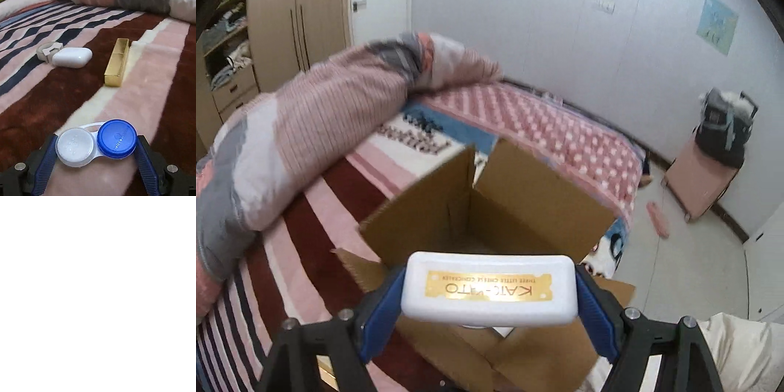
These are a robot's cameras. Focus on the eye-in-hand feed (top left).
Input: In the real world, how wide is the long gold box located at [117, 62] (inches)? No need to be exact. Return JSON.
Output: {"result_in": 1}
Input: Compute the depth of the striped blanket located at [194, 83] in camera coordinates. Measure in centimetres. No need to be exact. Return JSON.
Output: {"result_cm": 16}
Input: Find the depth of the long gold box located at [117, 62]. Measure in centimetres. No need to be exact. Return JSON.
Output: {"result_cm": 18}
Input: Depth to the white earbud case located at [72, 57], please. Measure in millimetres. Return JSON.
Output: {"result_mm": 201}
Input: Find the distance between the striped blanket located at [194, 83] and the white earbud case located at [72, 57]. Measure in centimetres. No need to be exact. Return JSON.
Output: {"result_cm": 16}
